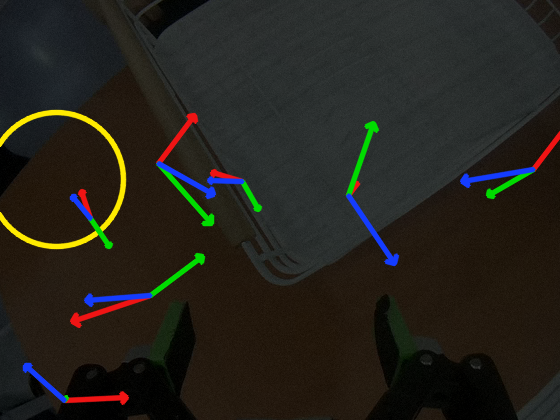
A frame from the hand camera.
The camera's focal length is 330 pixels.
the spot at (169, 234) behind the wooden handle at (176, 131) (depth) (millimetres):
136
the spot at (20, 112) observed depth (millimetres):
1245
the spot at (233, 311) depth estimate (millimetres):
292
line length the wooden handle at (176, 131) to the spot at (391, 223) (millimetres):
202
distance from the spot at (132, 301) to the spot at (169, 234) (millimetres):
84
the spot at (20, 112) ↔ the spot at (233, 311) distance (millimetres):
1719
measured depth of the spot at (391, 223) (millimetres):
285
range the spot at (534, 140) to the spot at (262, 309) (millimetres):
342
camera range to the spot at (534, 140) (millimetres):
275
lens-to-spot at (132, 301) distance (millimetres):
306
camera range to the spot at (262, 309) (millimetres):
289
